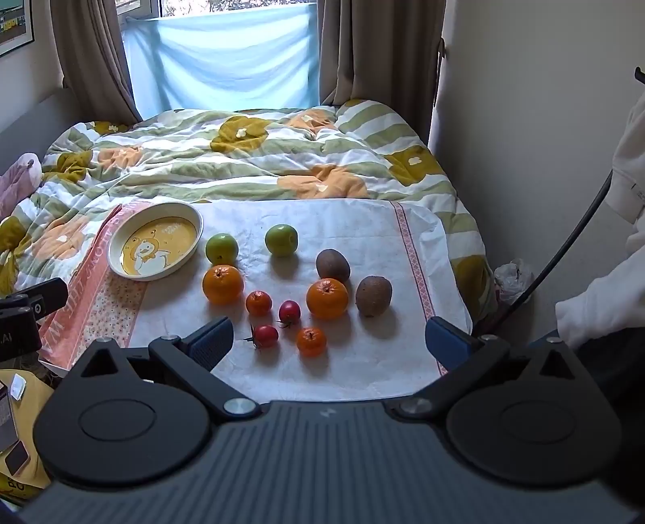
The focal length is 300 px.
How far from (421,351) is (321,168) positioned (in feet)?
2.50

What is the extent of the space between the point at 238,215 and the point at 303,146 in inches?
22.23

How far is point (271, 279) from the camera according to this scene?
467 millimetres

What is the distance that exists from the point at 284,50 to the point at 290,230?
54.72 inches

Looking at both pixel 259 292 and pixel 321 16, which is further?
pixel 321 16

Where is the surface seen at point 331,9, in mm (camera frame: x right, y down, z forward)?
(28, -1073, 1036)

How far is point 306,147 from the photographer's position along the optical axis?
104.2cm

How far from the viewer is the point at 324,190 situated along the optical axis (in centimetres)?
91.9

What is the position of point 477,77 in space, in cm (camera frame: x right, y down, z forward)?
(61.8, -69.4, 96.7)

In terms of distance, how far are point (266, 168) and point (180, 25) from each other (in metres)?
1.13

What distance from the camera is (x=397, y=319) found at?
0.42 m

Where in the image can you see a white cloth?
(363,226)

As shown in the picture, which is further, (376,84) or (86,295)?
(376,84)

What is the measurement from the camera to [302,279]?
0.47m

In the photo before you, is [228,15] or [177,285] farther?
[228,15]

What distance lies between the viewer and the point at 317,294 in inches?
15.84

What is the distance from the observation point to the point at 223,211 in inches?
22.88

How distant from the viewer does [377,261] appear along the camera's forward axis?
0.50m
